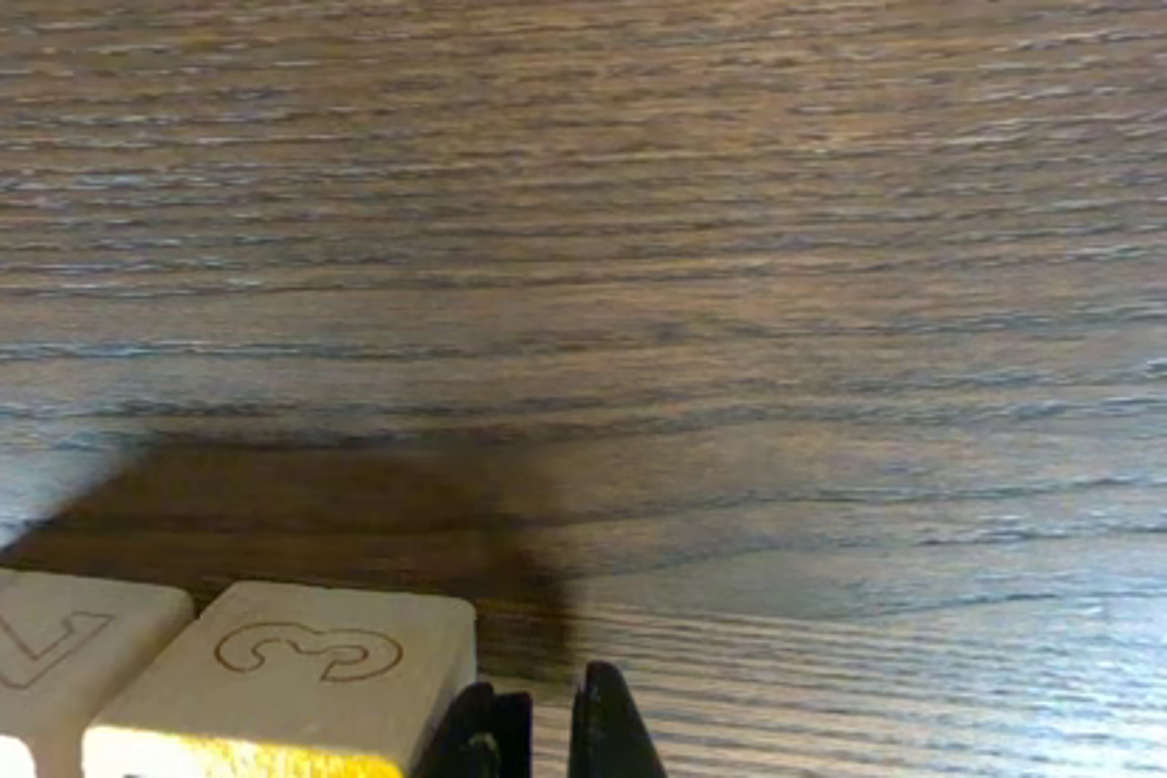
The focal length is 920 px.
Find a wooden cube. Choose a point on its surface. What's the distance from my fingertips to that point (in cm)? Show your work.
Where the fingertips would meet: at (507, 731), depth ~ 9.5 cm
Wooden cube: at (255, 745), depth ~ 7.9 cm
Forward = object depth - fingertip depth = 7.9 - 9.5 = -1.6 cm
Right of the fingertips ~ -2.2 cm
Down from the fingertips ~ -0.4 cm
Total distance = sqrt(forward**2 + right**2 + down**2) = sqrt((-1.6)**2 + (-2.2)**2 + (-0.4)**2) = 2.7 cm
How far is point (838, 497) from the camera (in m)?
0.094
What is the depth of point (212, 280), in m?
0.100
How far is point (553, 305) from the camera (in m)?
0.094
